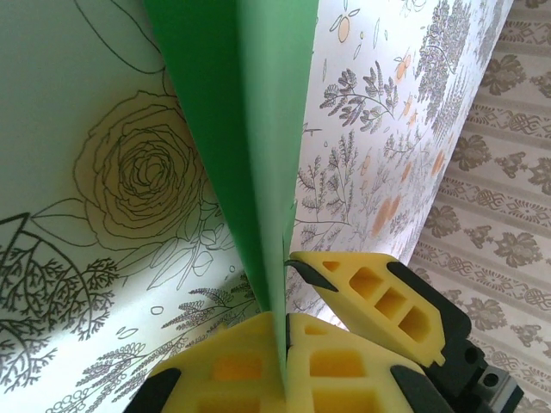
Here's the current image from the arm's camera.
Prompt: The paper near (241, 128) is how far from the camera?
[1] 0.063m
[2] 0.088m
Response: [2] 0.088m

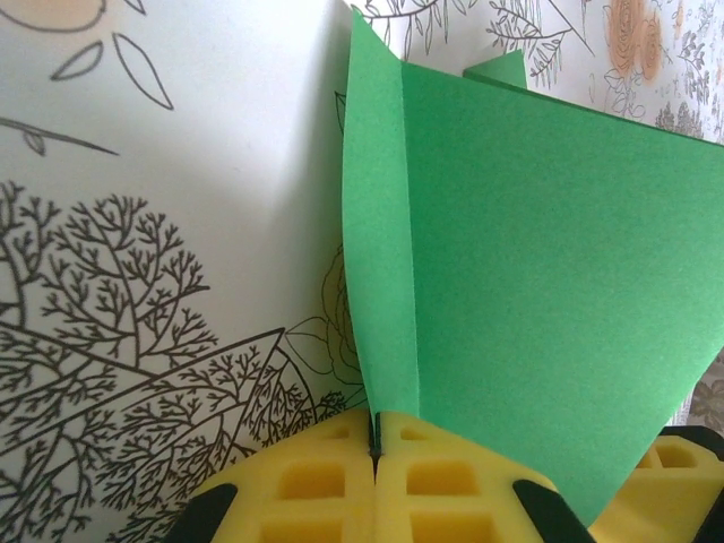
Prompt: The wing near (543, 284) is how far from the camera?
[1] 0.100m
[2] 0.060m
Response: [1] 0.100m

